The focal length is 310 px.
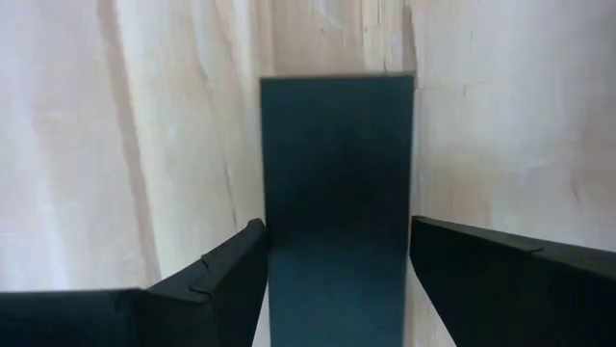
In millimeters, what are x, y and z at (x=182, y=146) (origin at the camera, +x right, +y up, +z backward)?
(-49, 11, -119)

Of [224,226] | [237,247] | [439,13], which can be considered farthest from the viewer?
[224,226]

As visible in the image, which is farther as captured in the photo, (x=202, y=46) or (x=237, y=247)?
(x=202, y=46)

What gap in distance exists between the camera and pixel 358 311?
0.107 metres

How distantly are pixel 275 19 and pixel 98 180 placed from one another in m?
0.094

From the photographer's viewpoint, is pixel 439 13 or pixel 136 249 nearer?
pixel 439 13

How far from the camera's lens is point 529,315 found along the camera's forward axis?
0.199 feet

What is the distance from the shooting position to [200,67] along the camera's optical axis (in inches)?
4.43

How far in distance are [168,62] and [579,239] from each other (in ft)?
0.530

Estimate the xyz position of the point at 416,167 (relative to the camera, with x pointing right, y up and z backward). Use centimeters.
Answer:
(3.8, 0.3, -11.2)

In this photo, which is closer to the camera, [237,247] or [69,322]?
[69,322]

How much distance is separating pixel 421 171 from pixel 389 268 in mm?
36

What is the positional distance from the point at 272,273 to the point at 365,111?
0.201ft

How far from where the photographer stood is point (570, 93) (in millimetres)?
102

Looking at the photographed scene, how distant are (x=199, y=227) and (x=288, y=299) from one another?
0.046 meters

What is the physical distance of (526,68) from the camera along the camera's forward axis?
0.102m

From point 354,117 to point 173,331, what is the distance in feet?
0.242

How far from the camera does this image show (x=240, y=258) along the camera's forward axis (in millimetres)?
74

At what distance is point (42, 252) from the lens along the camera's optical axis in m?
0.134

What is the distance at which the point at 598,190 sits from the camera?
107 millimetres

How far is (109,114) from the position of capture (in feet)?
0.391

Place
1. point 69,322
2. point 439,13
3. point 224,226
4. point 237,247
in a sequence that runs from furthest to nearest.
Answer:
1. point 224,226
2. point 439,13
3. point 237,247
4. point 69,322

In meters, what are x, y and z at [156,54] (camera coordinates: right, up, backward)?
(-0.056, 0.044, -0.113)
